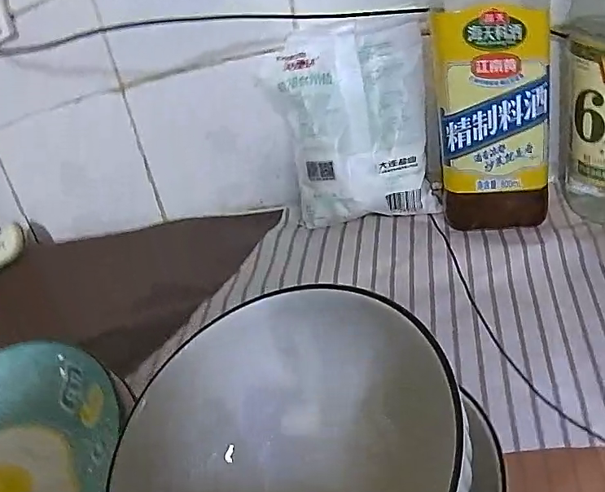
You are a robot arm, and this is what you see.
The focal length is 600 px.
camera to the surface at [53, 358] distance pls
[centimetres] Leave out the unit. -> 34.6
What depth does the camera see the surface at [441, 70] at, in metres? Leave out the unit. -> 0.370
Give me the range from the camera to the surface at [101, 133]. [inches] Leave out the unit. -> 20.0
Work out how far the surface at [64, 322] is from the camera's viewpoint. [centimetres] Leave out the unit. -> 45.4
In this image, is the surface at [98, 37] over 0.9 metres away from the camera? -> no
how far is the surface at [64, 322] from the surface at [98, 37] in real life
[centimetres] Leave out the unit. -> 22.6
